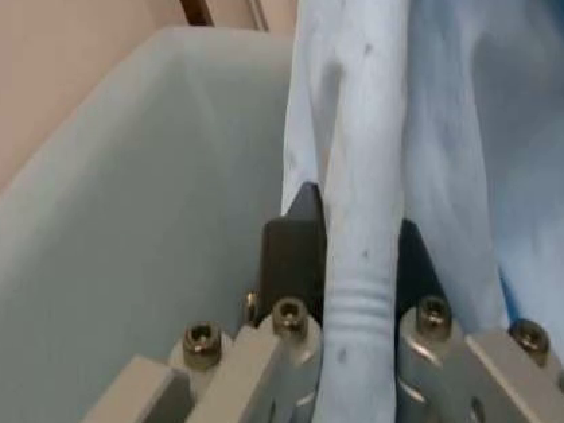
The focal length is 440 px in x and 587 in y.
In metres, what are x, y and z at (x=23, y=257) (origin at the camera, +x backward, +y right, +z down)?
(-0.492, -0.292, 0.039)

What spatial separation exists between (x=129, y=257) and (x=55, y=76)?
254mm

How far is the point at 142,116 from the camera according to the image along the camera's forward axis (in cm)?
66.7

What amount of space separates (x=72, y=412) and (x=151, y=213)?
23.3 cm

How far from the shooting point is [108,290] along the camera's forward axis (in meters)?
0.572

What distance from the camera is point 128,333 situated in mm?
591

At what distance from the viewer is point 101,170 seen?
592mm

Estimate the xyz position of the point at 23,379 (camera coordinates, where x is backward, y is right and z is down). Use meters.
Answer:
(-0.463, -0.275, 0.134)

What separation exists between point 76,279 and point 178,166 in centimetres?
22.9

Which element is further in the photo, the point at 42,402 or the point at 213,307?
the point at 213,307

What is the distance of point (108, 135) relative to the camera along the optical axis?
61.9 cm

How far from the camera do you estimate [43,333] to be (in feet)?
1.606

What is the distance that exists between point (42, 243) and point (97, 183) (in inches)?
3.83

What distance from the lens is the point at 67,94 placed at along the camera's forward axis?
688 millimetres

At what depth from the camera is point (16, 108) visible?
61.2 centimetres

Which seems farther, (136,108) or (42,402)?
(136,108)

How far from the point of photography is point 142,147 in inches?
25.76

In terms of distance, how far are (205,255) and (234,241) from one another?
0.223 feet

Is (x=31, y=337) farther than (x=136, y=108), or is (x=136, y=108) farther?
(x=136, y=108)

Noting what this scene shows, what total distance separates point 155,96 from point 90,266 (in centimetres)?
24.0

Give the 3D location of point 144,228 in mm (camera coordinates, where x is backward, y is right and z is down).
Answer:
(-638, -201, 19)
